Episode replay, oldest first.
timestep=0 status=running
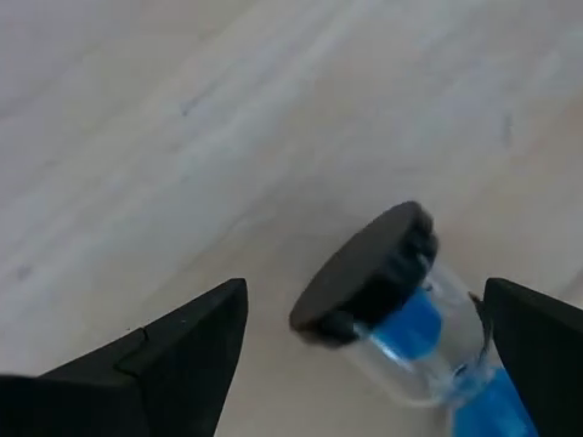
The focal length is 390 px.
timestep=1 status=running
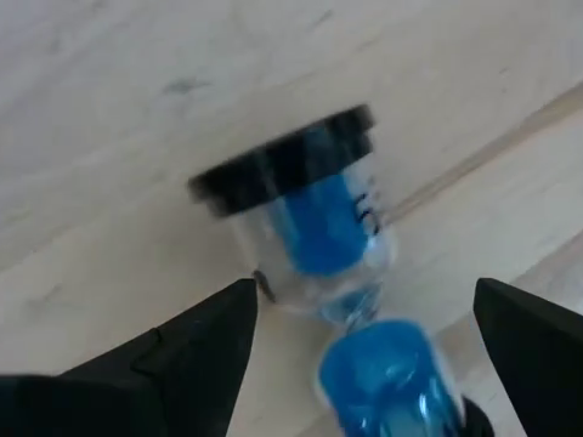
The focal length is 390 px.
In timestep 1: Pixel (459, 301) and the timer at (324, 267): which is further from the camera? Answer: Pixel (459, 301)
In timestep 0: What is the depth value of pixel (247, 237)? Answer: 122 millimeters
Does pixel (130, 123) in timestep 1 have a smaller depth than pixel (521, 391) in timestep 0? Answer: No
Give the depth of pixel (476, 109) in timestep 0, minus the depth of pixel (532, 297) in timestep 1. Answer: 42 millimeters
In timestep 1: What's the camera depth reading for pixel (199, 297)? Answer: 119 millimeters
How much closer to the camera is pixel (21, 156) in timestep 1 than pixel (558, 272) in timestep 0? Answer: 21 millimeters
